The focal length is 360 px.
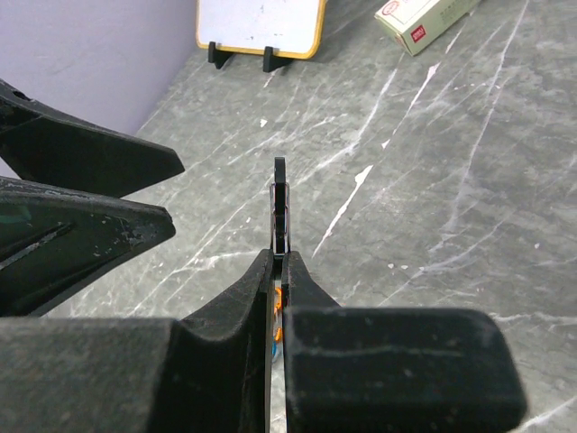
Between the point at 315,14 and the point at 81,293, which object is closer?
the point at 315,14

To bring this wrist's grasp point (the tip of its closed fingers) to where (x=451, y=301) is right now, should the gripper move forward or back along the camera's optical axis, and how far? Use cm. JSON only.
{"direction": "forward", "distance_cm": 9.3}

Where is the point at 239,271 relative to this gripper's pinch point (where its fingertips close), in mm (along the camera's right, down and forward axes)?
(-55, 42, 218)

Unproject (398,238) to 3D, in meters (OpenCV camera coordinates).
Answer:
(0.083, 0.020, 0.283)

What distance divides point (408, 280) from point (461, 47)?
223 mm

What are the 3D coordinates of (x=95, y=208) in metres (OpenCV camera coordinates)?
(-0.073, -0.002, 0.129)

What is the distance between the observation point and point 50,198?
0.401 ft

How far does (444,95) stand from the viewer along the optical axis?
12.35 inches

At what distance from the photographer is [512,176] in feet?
0.83

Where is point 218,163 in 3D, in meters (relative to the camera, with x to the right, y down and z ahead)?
(-0.101, -0.066, 0.469)

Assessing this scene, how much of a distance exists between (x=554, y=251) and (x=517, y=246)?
2.0cm

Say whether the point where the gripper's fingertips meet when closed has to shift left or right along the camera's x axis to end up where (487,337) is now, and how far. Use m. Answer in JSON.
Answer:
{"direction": "right", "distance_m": 0.021}

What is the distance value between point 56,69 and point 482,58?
2.050ft

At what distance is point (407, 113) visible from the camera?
32.8 centimetres

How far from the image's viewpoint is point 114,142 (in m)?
0.18

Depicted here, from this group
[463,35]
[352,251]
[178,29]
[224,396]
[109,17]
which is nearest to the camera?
[224,396]

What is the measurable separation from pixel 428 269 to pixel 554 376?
94 millimetres

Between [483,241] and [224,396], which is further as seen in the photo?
[483,241]

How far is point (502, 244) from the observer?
0.24 metres

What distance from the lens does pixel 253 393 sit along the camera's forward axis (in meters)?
0.06

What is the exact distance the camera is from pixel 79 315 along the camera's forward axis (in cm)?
51.4

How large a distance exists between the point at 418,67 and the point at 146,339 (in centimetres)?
37.3

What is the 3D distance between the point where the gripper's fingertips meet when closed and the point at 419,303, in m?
0.15

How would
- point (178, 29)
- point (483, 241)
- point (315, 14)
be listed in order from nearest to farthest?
1. point (483, 241)
2. point (315, 14)
3. point (178, 29)

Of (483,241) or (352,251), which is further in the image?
(352,251)

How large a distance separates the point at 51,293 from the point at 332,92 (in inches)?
13.47

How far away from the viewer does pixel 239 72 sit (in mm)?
537
